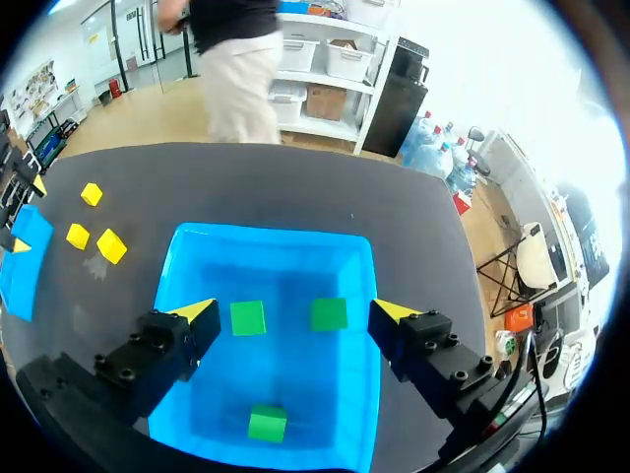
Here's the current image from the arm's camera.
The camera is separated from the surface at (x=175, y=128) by 58.1 inches.
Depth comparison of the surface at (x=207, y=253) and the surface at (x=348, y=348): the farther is the surface at (x=207, y=253).
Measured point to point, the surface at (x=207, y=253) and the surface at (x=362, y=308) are 6.0 inches apart.
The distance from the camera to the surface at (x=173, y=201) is 10.1 inches.
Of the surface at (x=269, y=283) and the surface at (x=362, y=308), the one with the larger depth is the surface at (x=269, y=283).
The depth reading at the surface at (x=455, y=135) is 47.7 inches.
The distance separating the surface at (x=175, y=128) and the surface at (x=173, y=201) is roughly 70.5 inches.
